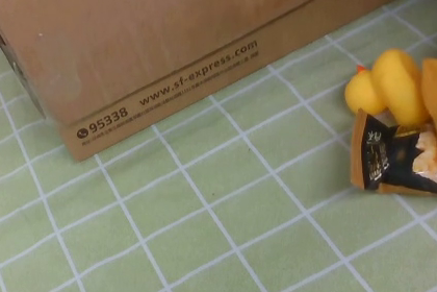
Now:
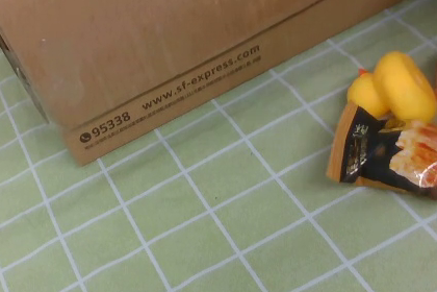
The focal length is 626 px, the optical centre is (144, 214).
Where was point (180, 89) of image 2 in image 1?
[177, 84]
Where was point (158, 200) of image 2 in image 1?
[155, 196]
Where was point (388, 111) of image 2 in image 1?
[385, 109]
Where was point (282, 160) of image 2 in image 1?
[280, 156]
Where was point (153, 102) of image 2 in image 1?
[150, 98]
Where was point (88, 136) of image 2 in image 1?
[86, 131]
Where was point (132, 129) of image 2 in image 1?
[129, 125]
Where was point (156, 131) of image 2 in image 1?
[153, 127]
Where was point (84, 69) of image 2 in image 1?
[81, 64]
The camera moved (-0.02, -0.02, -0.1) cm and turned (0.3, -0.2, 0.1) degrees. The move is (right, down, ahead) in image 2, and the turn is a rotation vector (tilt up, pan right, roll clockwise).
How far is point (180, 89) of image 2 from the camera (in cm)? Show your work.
Same point in image 1: (177, 84)
Lens distortion: small
Corrected for the turn = (177, 84) rotated by (-0.3, 0.2, -0.1) degrees = (179, 87)
Parallax in y = 87 - 89 = -2 px, too small to triangulate
Depth by eye ~ 45.8 cm
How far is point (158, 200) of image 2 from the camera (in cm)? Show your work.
Same point in image 1: (155, 196)
Lens distortion: small
Corrected for the turn = (155, 196) rotated by (-0.3, 0.2, -0.1) degrees = (157, 199)
Parallax in x = 157 - 158 = -1 px, too small to triangulate
Depth by eye ~ 43.8 cm
